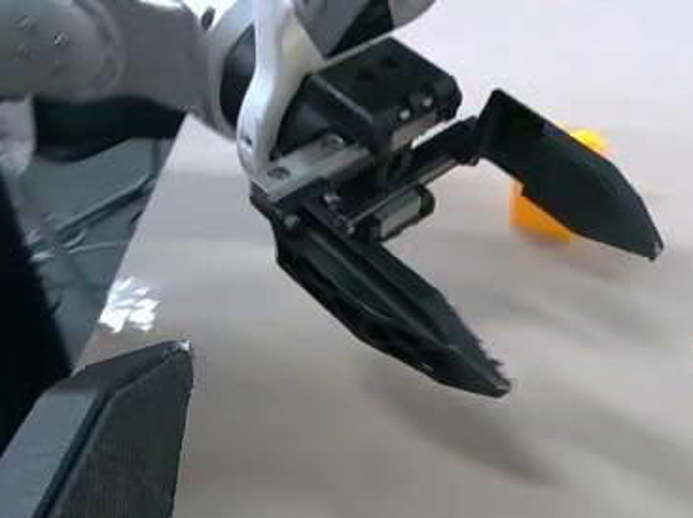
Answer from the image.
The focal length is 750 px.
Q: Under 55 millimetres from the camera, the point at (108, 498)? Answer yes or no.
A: No.
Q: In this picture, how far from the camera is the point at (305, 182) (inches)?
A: 8.7 inches.
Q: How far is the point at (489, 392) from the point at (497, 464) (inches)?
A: 2.2 inches.
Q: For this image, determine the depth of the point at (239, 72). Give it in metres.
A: 0.243 metres.
